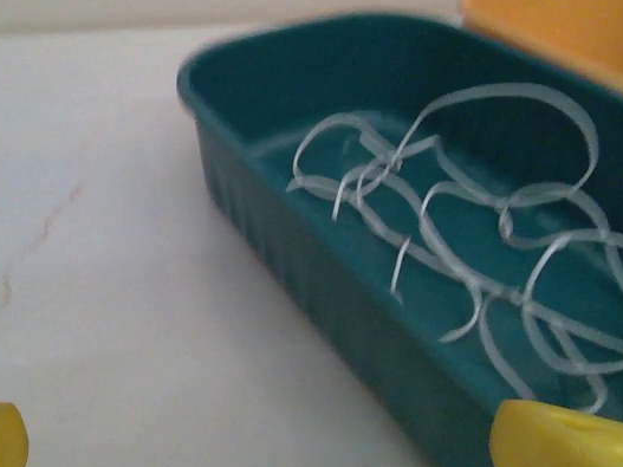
Along the viewing direction, how far away is the teal tray near column 257, row 89? A rough figure will do.
25 cm

Exercise: find the lateral displacement from the fingertips to the orange bin near column 568, row 18. A rough figure will do.
23 cm to the right

how far forward must the claw go to be level with the orange bin near column 568, row 18
A rough figure will do.
31 cm

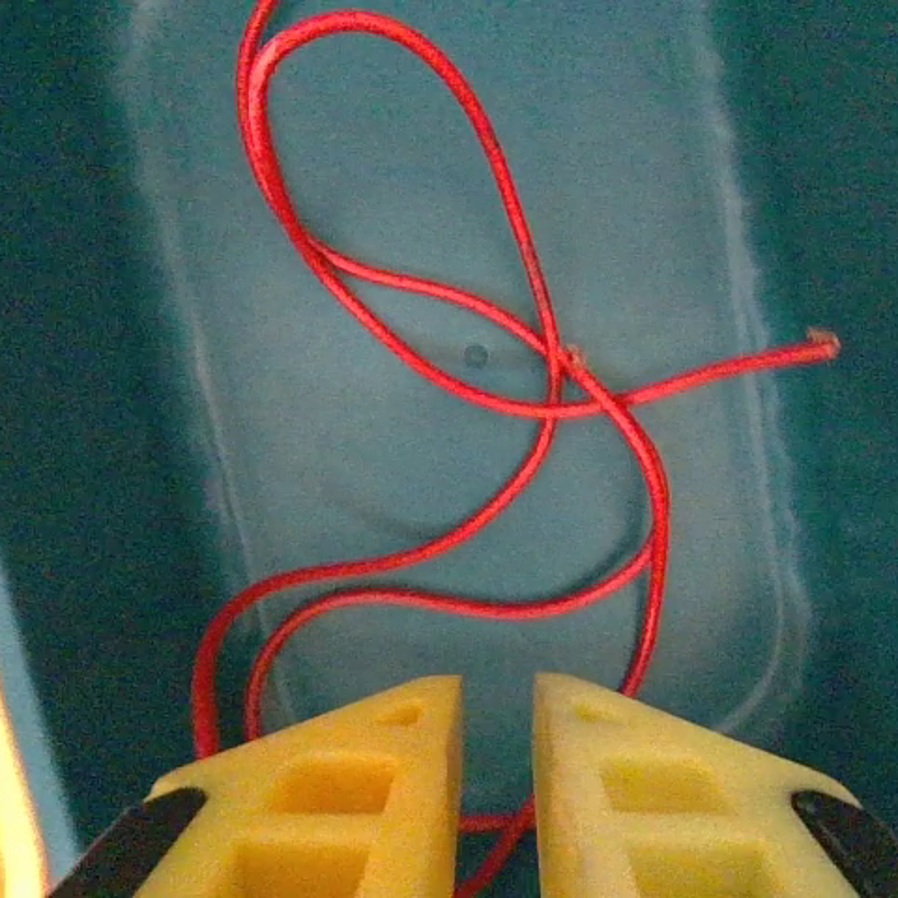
Along the viewing direction, how far away is the teal bin near column 165, row 421? A rough figure will do.
16 cm

Exercise: find the lateral displacement from the fingertips to the teal bin near column 165, row 421. A rough figure will do.
7 cm to the left

